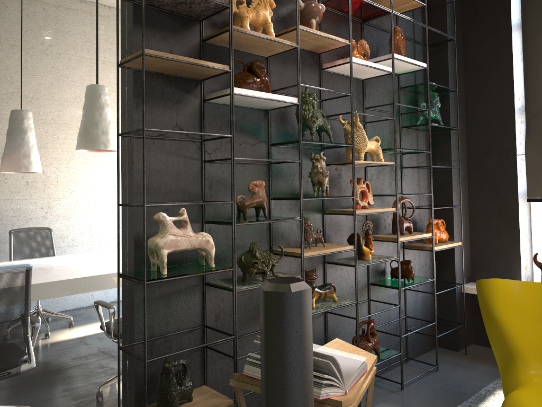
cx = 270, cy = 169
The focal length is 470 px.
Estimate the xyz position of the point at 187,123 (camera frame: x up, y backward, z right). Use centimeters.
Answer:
(25, -253, -45)

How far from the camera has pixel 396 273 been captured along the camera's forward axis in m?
3.62

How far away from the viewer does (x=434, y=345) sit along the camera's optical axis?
164 inches

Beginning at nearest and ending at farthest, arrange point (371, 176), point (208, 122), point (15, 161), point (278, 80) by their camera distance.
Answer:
point (15, 161)
point (208, 122)
point (278, 80)
point (371, 176)

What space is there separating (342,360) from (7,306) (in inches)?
59.7

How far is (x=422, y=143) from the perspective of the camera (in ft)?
13.7

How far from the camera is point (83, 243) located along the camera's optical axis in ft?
7.21

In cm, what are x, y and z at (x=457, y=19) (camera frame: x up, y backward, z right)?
(139, -435, 173)

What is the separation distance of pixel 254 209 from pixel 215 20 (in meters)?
1.12

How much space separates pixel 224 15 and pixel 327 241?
1640mm

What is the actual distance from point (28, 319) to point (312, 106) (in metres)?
1.88

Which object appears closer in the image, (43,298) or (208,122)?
(43,298)

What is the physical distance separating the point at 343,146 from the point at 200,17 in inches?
48.3

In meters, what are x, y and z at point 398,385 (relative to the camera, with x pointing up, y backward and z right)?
(-1.58, -3.42, 0.93)

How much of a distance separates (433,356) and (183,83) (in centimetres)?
313

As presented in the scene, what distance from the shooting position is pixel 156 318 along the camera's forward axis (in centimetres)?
236

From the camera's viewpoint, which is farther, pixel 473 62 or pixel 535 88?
pixel 473 62

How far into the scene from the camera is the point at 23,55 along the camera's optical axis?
6.74 feet

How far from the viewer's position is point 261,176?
2.88 meters

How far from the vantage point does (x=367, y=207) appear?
10.9ft

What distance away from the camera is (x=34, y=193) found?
81.1 inches

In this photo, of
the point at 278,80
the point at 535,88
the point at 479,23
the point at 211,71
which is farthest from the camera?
the point at 479,23
